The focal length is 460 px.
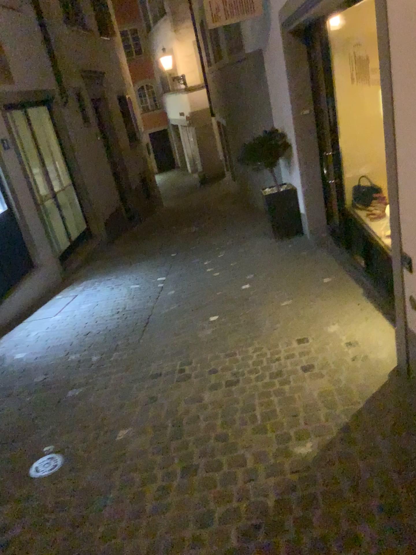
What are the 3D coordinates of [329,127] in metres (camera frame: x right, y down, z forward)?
(1.23, -1.44, 4.64)

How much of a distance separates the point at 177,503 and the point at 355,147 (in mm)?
3708

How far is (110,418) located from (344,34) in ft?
12.7

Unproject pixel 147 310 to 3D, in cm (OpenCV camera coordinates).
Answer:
(-62, 40, 479)

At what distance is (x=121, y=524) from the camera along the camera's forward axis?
2023 millimetres

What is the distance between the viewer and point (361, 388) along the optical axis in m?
2.58

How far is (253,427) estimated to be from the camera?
247 centimetres

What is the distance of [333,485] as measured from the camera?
1946 millimetres

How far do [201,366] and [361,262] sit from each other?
1762 mm

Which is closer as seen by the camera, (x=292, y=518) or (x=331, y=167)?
(x=292, y=518)

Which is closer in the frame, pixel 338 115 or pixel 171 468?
pixel 171 468

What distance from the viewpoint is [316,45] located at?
14.4 ft

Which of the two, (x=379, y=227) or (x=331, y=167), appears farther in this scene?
(x=331, y=167)

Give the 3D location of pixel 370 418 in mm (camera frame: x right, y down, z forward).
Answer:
(817, 733, 2301)

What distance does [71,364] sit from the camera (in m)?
3.81

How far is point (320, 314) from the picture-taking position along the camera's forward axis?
372 cm

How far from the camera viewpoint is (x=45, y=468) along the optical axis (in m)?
2.51

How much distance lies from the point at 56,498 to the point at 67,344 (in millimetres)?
2103

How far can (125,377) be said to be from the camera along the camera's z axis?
340 cm

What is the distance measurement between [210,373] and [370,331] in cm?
116

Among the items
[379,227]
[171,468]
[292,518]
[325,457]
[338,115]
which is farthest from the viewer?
[338,115]

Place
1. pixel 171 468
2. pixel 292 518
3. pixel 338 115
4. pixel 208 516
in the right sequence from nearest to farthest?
pixel 292 518 → pixel 208 516 → pixel 171 468 → pixel 338 115

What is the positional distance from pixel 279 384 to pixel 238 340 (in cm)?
80
